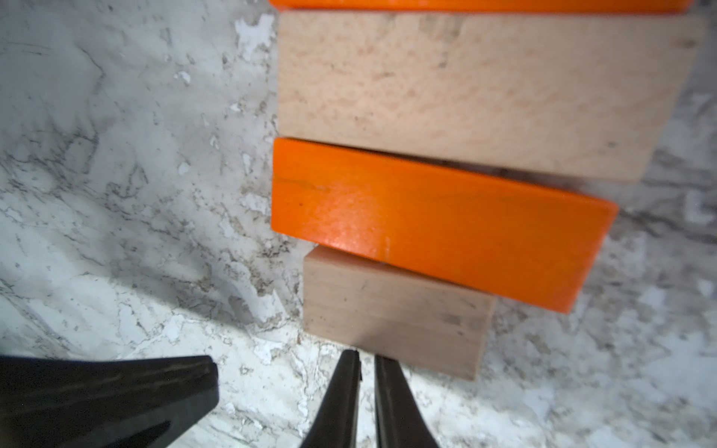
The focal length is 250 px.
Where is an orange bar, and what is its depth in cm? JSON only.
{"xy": [438, 225], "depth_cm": 6.8}
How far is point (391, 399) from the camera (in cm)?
7.0
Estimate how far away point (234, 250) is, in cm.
10.9
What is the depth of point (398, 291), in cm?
7.5
